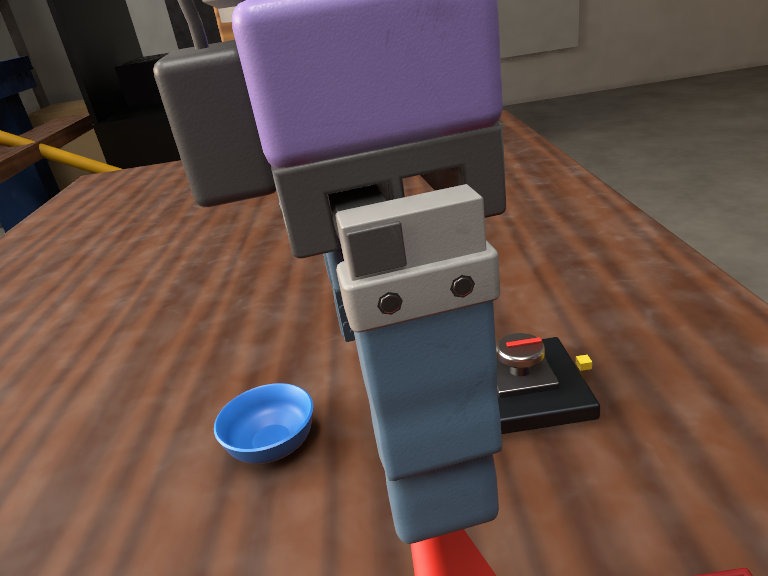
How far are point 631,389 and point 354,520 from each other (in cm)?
28.1

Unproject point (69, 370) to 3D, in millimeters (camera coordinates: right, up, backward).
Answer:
(-382, -100, -691)

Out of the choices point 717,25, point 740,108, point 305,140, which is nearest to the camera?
point 305,140

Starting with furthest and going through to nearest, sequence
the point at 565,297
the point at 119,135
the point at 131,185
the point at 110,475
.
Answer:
the point at 119,135, the point at 131,185, the point at 565,297, the point at 110,475

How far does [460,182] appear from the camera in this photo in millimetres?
122

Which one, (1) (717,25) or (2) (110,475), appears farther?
(1) (717,25)

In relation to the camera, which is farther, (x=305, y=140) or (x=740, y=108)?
(x=740, y=108)

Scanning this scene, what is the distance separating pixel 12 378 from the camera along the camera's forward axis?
2.273 ft

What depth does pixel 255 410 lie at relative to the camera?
0.549m

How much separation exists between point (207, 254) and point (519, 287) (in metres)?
0.525

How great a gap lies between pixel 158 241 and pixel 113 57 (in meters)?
2.998

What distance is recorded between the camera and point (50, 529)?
476 mm

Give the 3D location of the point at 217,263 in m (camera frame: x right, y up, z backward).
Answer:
(-0.268, 0.039, -0.913)

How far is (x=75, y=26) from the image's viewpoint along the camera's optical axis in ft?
9.886

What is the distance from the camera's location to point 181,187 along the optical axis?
4.362 feet

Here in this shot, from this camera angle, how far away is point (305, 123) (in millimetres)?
108

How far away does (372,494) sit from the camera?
46.2 cm

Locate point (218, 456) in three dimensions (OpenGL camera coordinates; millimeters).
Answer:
(-153, -156, -525)

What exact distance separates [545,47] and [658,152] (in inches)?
72.79

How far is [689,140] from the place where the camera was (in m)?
3.480

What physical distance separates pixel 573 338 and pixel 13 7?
5.269m

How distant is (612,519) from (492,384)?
1.142 feet

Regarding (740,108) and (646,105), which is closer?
(740,108)
